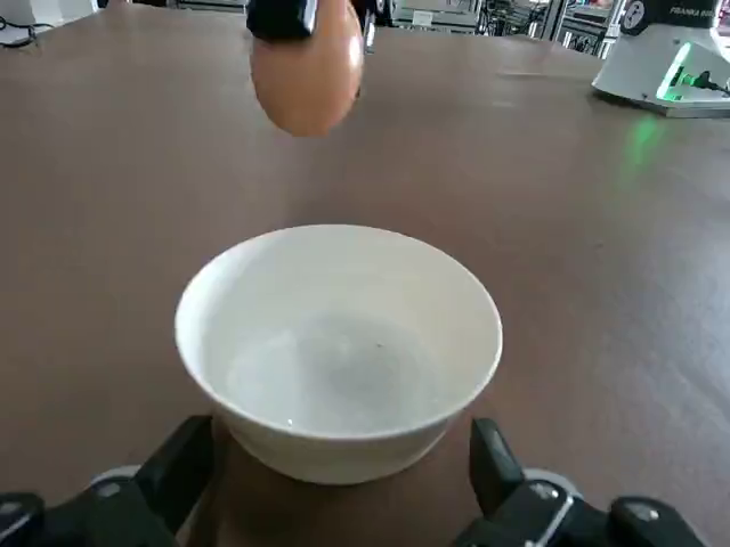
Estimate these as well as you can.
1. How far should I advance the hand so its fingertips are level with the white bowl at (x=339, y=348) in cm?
4.0
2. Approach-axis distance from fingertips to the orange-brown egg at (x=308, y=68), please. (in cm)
4.5
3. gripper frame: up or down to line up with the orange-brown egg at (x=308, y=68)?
up
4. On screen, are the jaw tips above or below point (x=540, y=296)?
below
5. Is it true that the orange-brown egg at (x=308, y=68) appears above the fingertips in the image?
yes
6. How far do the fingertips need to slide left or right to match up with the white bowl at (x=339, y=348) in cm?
left: 0.5
